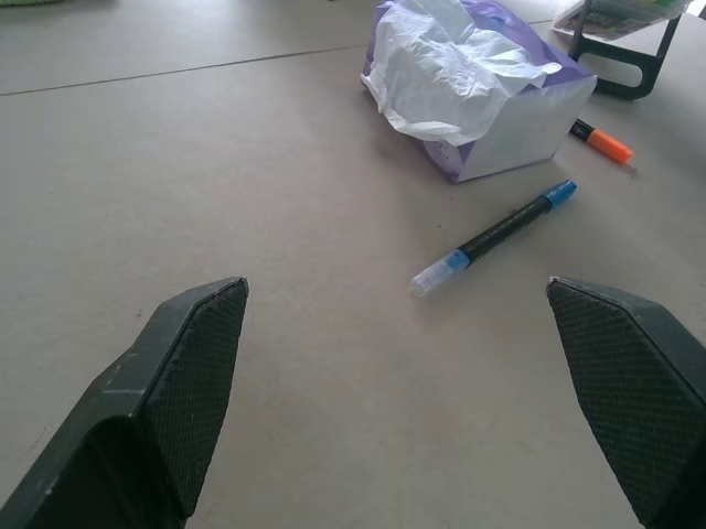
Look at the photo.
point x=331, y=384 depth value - 0.159 m
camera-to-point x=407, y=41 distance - 0.236 m
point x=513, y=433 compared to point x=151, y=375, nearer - Point x=151, y=375
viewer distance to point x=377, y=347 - 0.173 m
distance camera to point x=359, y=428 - 0.150 m
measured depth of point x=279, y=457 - 0.138 m
